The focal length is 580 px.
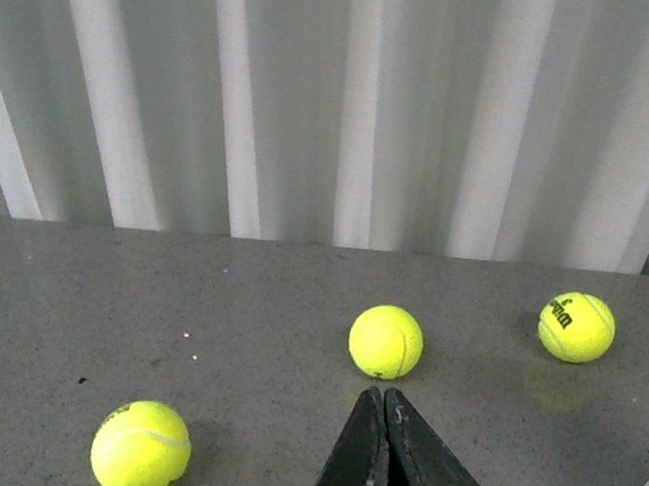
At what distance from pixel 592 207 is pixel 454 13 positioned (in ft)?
0.937

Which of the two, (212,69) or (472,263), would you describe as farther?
(472,263)

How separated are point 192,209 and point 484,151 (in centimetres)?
37.8

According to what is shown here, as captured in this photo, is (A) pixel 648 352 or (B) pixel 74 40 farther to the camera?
(B) pixel 74 40

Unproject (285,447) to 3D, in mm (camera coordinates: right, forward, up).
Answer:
(-31, 445, -163)

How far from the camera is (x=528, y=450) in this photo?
1.504 feet

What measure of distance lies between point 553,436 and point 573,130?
1.179ft

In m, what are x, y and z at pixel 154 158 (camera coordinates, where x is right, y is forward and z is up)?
(-0.210, 0.718, 0.103)

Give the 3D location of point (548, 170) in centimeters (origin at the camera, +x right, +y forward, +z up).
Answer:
(26.3, 68.3, 8.4)

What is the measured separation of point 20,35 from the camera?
66.8 cm

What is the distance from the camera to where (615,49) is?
2.044ft

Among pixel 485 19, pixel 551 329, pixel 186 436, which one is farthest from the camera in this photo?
pixel 485 19

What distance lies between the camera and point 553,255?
2.444 ft

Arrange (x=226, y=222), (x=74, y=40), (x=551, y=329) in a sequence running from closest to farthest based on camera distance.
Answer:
1. (x=551, y=329)
2. (x=74, y=40)
3. (x=226, y=222)

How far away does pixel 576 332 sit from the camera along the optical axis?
53.0 cm

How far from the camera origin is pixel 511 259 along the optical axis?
738 mm

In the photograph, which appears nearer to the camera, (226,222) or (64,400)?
(64,400)

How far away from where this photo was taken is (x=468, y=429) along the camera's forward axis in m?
0.475

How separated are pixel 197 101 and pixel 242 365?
1.099 feet

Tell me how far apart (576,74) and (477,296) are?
0.262 meters

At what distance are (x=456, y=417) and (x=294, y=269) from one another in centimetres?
27.7

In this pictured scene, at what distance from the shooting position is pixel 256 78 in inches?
25.13

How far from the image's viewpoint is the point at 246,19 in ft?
1.981
